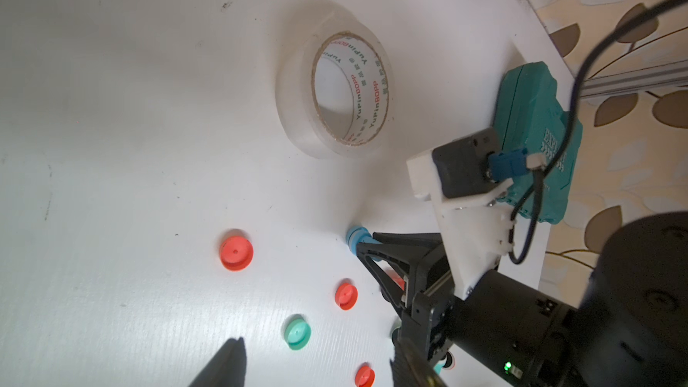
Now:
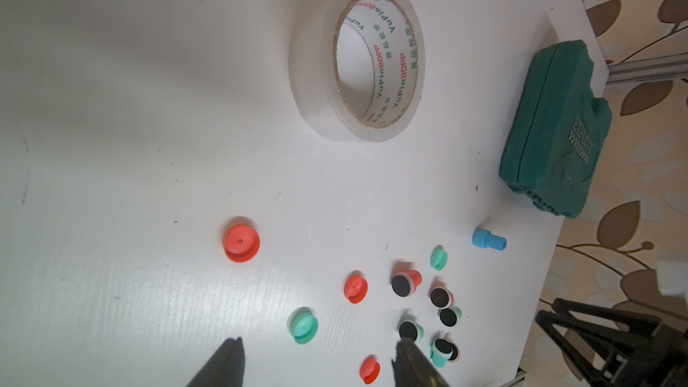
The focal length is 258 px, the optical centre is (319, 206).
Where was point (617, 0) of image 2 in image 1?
[575, 25]
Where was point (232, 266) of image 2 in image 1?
[228, 274]
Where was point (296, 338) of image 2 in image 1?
[291, 344]
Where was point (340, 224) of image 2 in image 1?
[328, 234]
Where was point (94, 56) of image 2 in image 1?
[109, 95]
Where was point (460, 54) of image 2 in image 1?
[431, 79]
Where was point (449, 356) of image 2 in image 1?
[443, 363]
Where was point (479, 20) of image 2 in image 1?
[447, 48]
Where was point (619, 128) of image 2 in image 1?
[594, 138]
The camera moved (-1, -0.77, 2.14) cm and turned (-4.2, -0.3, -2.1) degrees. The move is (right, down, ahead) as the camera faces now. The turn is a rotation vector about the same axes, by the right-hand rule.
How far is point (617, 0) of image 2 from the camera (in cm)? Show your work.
Match in image 1: (575, 25)
Lens distortion: small, but non-square pixels can throw off triangulation
Estimated depth ~ 45.5 cm
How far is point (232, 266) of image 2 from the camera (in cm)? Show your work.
Match in image 1: (228, 274)
Lens distortion: small
Corrected for the turn = (228, 274) rotated by (4.2, 0.3, 2.1) degrees = (229, 251)
Shift in y = 251 - 266 = -15 px
Pixels from centre = 251 - 206 = 45 px
Depth = (focal length * move down - pixels from centre * move ahead) / shift = (258 * (-0.77) - 45 * 2.14) / (-15) = (-198.66 - 96.3) / (-15) = -294.96 / (-15) = 19.7 cm
